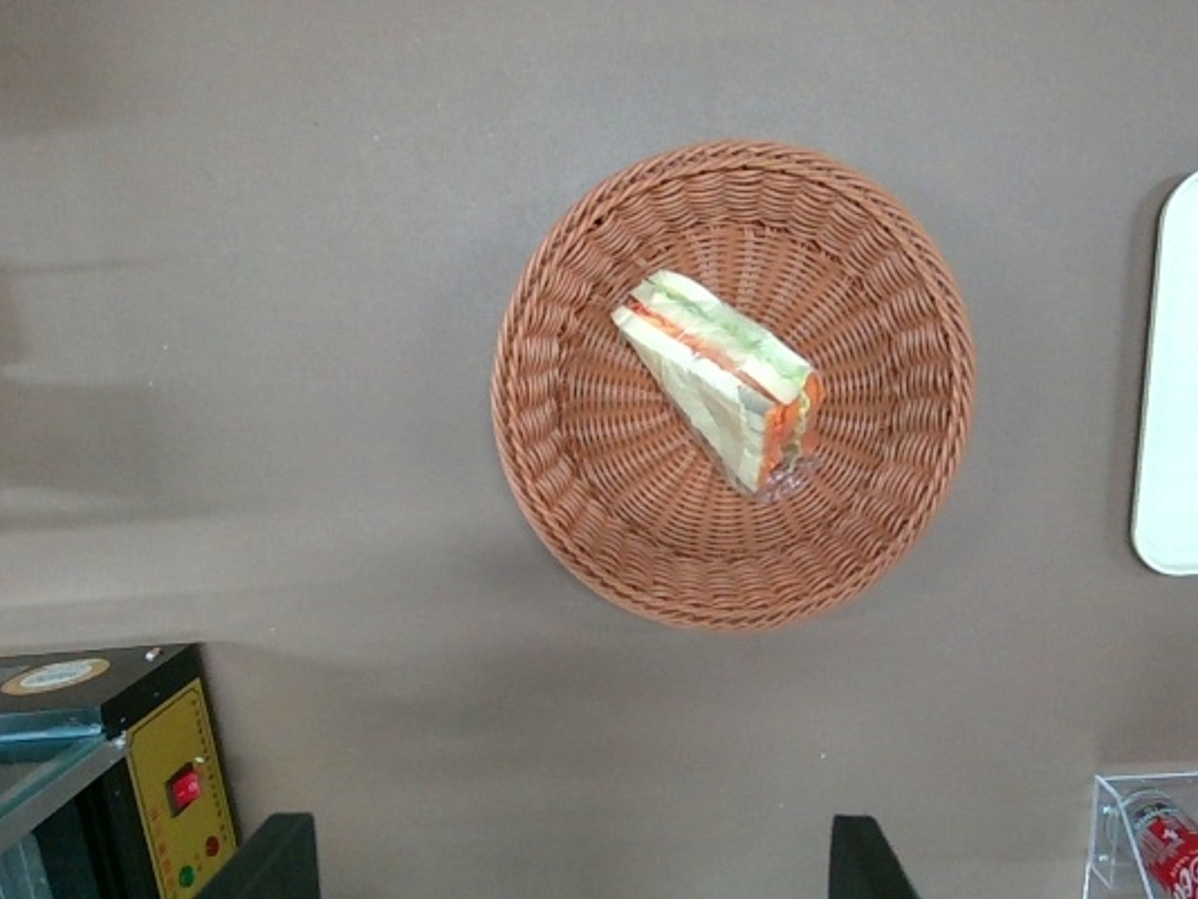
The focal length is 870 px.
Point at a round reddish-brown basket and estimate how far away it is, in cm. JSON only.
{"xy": [597, 514], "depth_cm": 57.6}
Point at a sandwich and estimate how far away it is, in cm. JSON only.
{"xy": [716, 375], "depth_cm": 47.2}
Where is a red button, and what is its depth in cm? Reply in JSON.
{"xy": [176, 788], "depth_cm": 56.8}
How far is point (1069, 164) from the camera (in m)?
0.544
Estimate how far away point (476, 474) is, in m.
0.592
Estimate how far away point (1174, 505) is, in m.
0.590
